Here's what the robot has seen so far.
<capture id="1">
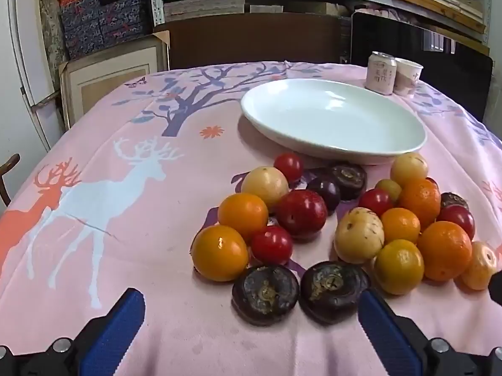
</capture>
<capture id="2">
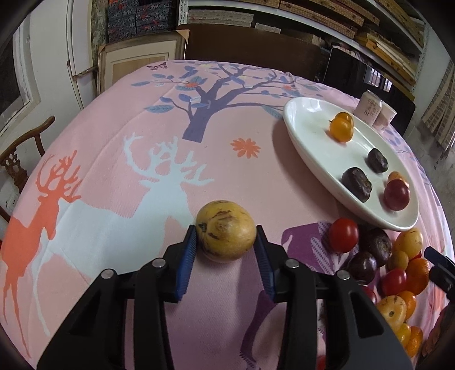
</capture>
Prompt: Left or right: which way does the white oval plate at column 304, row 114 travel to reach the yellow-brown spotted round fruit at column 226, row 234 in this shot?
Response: left

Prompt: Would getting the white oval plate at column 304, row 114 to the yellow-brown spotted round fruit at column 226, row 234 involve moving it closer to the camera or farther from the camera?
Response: closer

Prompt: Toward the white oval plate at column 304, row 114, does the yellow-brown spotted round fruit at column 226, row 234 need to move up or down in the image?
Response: up

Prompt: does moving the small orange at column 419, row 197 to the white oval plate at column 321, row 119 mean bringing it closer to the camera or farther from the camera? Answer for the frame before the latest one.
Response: farther

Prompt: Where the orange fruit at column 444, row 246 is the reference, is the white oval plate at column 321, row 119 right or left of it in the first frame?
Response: left

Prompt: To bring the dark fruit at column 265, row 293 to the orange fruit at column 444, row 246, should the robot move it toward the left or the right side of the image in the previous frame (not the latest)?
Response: right

